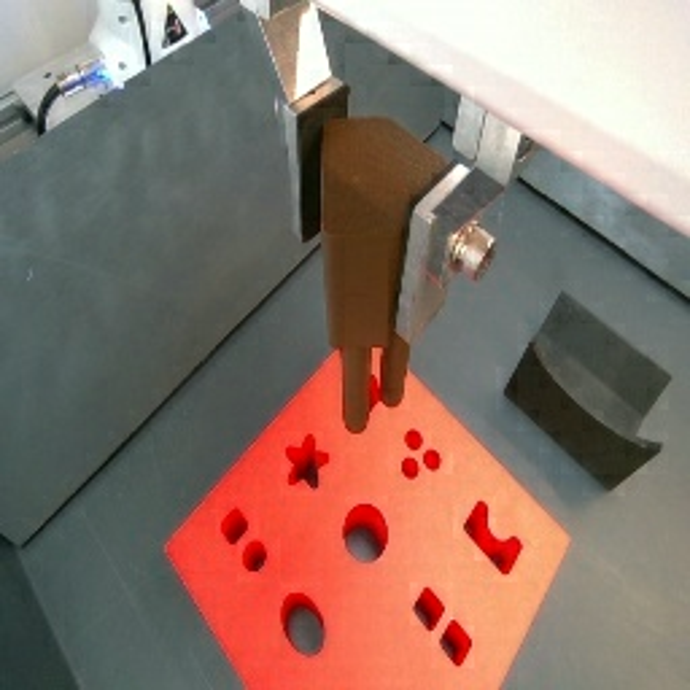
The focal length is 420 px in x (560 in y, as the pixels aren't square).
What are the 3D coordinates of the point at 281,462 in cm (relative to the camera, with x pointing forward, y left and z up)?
(35.6, 4.7, -7.2)

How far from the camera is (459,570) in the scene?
1.055 feet

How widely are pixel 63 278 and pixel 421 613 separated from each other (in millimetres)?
367

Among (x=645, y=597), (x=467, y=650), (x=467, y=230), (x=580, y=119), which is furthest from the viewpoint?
(x=645, y=597)

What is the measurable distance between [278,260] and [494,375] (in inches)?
10.21

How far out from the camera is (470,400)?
43.8 cm

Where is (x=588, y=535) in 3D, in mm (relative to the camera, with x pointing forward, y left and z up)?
(381, -230, -128)

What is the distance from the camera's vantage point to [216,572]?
1.045ft

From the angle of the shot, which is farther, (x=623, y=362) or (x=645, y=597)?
(x=623, y=362)

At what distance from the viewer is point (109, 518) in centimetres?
38.3

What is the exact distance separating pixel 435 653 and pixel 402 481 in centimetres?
9.7

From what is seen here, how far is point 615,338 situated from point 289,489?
349mm

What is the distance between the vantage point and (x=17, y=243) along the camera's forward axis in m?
0.330

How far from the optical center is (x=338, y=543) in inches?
12.95

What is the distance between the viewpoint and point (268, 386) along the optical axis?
443mm

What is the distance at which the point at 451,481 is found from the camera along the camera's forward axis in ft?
1.151

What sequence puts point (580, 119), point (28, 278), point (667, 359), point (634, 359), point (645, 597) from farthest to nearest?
point (667, 359) → point (634, 359) → point (645, 597) → point (28, 278) → point (580, 119)

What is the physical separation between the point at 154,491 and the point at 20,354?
0.464 feet

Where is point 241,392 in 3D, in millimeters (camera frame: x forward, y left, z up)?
(439, 99, -34)

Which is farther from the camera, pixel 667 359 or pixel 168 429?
pixel 667 359

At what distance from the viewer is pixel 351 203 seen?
0.396 feet

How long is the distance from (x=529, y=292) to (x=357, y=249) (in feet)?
1.448

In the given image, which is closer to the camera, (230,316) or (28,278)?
(28,278)
